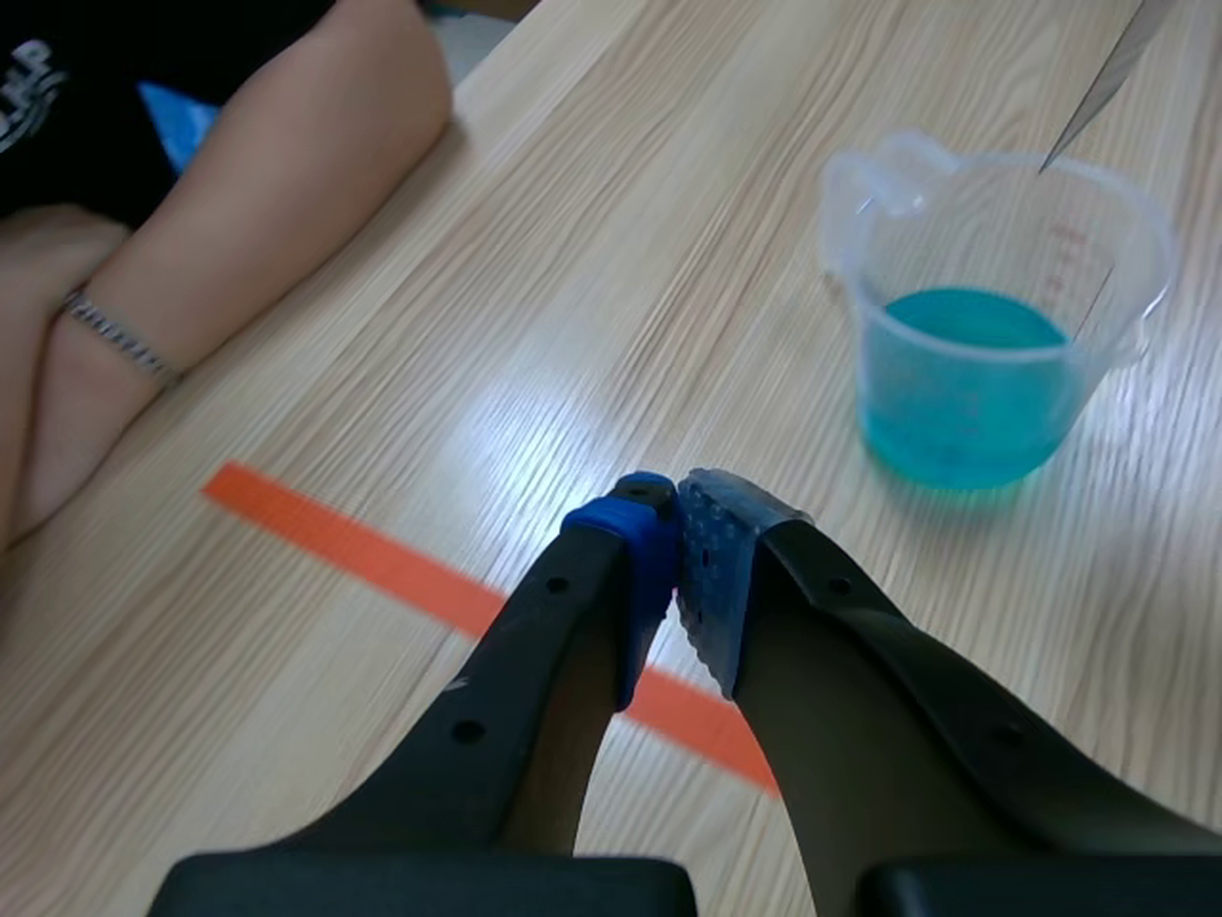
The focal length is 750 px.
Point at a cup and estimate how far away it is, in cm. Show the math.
Location: (1003, 281)
Edge pixels: (952, 487), (1011, 156)
Apparent span = √((1011 − 952)² + (487 − 156)²) = 336 px
Physical span ≈ 11.4 cm
Depth = focal length × physical span / apparent span = 750 × 11.4 / 336 = 25.4 cm
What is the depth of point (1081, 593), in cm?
25.8
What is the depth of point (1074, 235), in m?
0.249
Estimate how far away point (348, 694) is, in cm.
27.2
